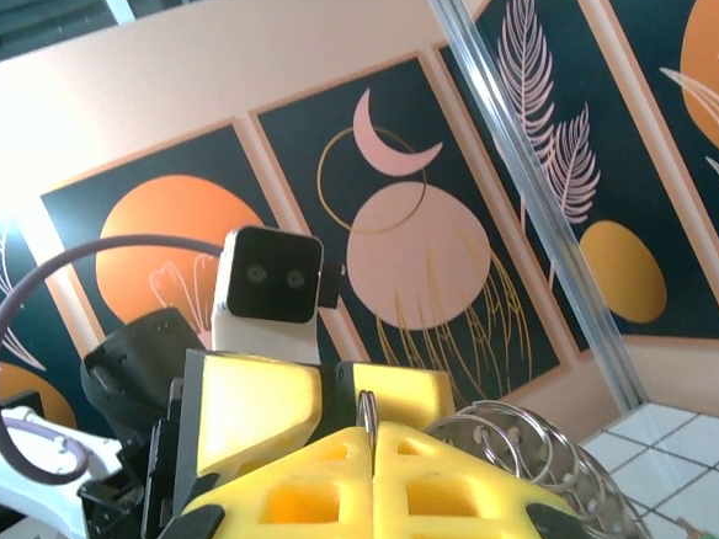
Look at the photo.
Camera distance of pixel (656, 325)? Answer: 29.8 inches
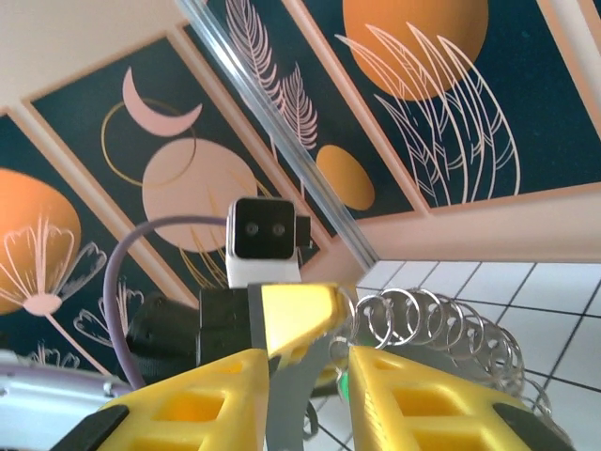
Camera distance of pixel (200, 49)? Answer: 33.1 inches
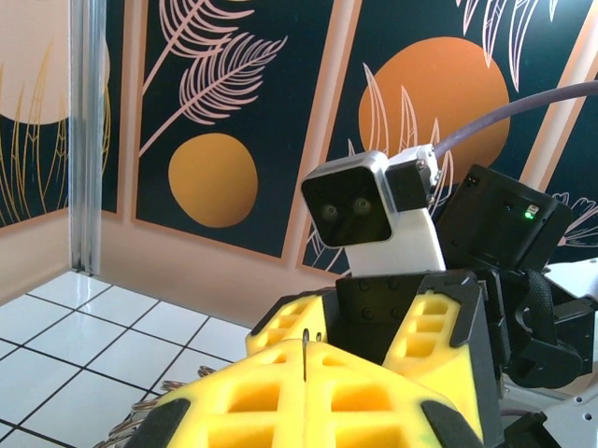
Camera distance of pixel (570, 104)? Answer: 21.2 inches
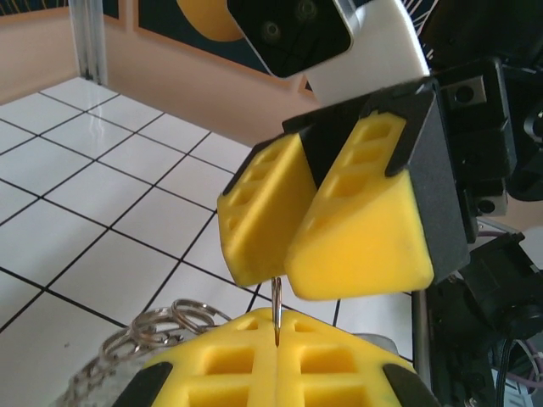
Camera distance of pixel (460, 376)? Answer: 14.7 inches
